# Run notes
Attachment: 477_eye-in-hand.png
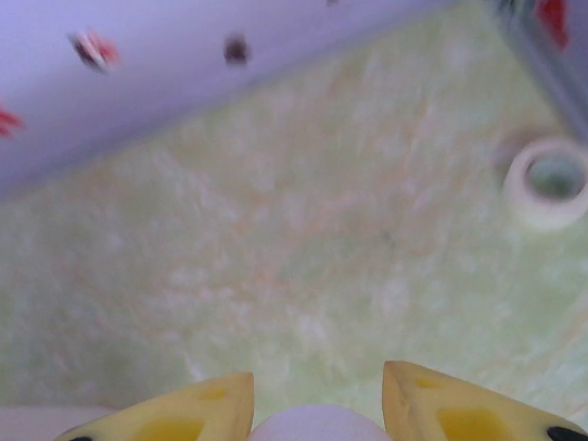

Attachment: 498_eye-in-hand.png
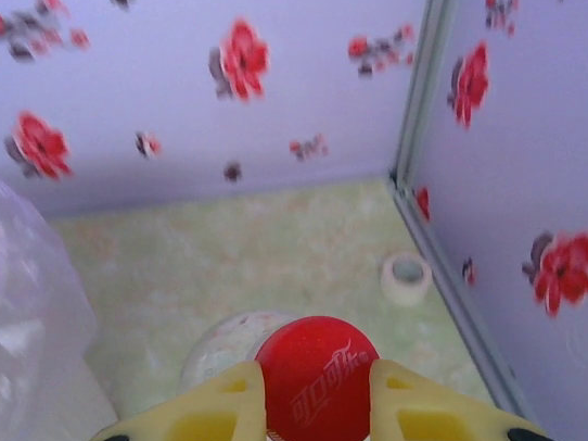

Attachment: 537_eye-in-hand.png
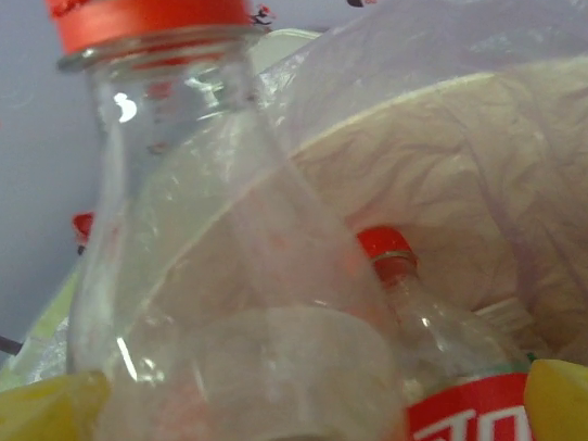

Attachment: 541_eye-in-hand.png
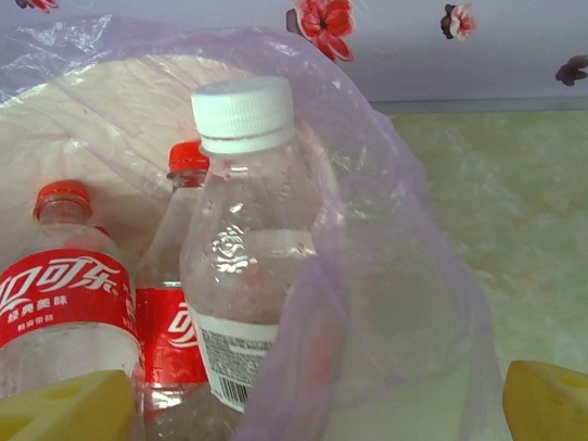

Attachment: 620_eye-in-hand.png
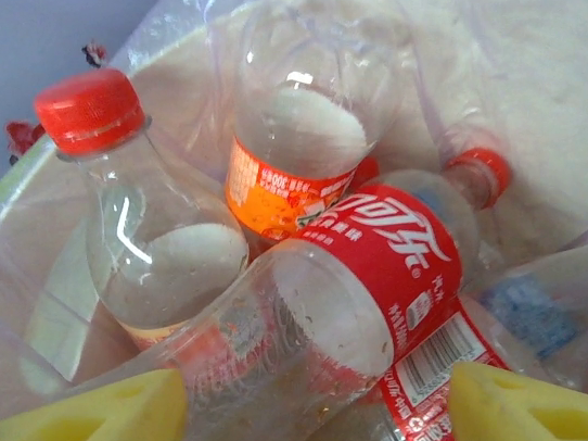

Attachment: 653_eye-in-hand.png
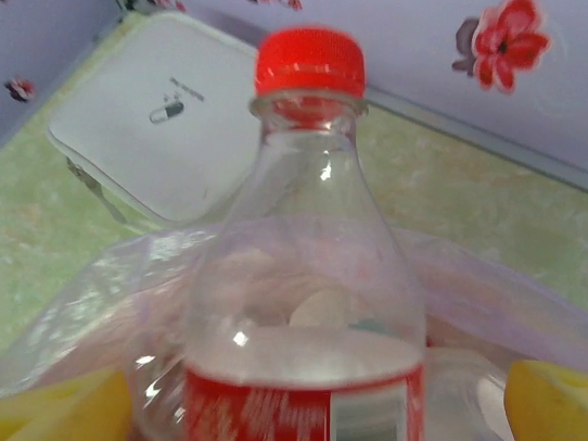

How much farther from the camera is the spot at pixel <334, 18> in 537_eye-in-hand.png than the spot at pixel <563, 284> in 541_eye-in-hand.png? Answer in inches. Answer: 8.8
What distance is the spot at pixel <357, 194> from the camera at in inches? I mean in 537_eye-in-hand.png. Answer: 6.7
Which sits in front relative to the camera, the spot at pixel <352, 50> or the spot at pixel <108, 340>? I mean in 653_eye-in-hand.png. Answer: spot at pixel <352, 50>
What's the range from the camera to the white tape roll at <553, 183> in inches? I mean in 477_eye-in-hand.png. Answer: 13.1
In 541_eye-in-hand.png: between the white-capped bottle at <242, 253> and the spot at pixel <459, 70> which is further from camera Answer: spot at pixel <459, 70>
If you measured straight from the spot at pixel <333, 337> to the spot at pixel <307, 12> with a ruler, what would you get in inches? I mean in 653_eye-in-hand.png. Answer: 20.6
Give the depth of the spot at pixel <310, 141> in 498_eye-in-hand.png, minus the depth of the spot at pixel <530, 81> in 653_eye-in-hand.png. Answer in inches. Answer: 12.0
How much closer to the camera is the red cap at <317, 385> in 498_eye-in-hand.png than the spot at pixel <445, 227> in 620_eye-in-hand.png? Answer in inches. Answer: 3.1
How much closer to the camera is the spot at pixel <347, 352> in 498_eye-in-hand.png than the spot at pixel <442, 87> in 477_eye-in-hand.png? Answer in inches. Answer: 13.0
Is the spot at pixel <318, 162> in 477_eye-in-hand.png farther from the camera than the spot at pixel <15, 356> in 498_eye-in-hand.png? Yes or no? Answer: yes
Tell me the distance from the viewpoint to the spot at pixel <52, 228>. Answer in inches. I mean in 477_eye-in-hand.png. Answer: 19.7
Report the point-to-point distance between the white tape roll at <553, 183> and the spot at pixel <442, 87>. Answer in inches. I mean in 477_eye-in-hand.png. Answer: 5.8
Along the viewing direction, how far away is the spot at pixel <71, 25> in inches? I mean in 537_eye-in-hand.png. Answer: 2.6
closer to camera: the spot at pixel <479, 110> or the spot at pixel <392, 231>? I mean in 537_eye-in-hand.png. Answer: spot at pixel <479, 110>
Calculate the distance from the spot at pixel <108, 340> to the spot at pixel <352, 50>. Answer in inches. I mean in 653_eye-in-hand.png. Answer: 5.1
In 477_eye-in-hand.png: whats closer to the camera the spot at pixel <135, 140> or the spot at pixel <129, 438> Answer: spot at pixel <129, 438>
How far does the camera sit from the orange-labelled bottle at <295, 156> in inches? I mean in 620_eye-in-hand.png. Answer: 6.5
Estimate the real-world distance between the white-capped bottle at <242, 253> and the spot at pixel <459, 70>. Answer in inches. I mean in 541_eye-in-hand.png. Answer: 18.5
